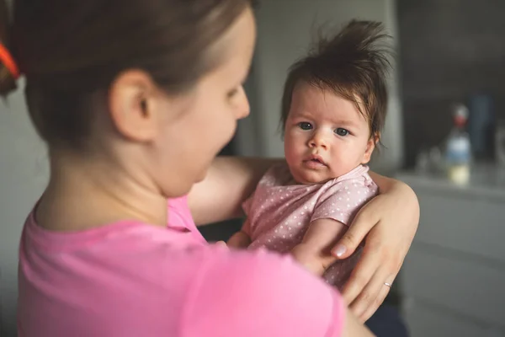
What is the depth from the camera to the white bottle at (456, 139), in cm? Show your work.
Opposite edges: (458, 104), (458, 184)
Physical size parallel to the image plane ≈ 34.0 cm
Apparent size = 184 - 104 = 80 px
Focal length ≈ 520 px
Depth = focal length × physical size / apparent size = 520 × 34.0 / 80 = 221.0 cm
